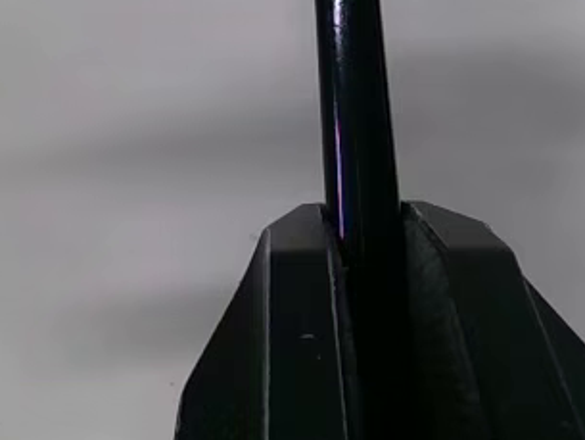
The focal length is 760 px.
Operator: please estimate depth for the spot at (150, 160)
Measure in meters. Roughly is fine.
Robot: 0.19 meters
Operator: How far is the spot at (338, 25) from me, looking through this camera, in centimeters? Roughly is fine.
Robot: 10 centimeters
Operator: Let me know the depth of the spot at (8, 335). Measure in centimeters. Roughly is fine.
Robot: 16 centimeters
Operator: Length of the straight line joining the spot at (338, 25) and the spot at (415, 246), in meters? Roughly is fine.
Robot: 0.03 meters
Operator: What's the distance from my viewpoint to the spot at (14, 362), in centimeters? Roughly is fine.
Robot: 16 centimeters
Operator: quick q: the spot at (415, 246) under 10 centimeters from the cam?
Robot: Yes
